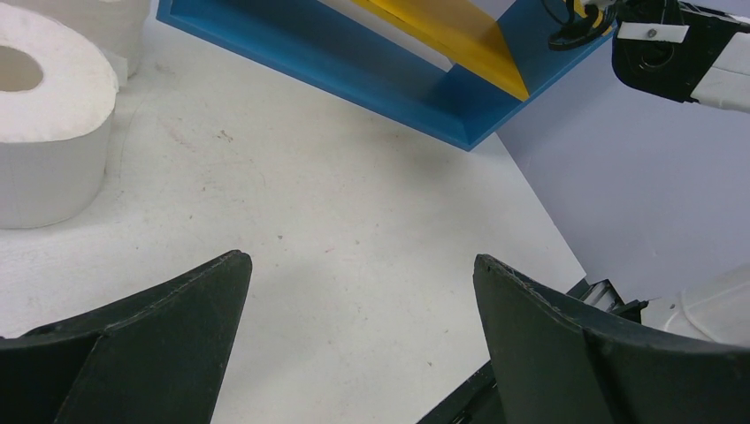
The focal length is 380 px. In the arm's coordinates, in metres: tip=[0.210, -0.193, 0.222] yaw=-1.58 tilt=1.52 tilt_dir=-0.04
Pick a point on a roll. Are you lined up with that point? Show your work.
Roll: pixel (58, 79)
Going straight down, the gripper lands at: (208, 373)
Error right in the image ≈ -0.154 m
Error up in the image ≈ 0.131 m
Image right, in the arm's axes = (cos(yaw), sin(yaw)) = (cos(-1.58), sin(-1.58)) = (-0.009, -1.000)
Image up, in the arm's axes = (-sin(yaw), cos(yaw)) = (1.000, -0.009)
Move = error right × image right + error up × image up = -0.154 × (-0.009, -1.000) + 0.131 × (1.000, -0.009) = (0.132, 0.153) m
Target = tip + move = (0.210, -0.193) + (0.132, 0.153) = (0.342, -0.040) m
Length of the move = √(0.132² + 0.153²) = 0.202 m
Lined up (within 0.02 m)? 0.202 ≥ 0.02, so no
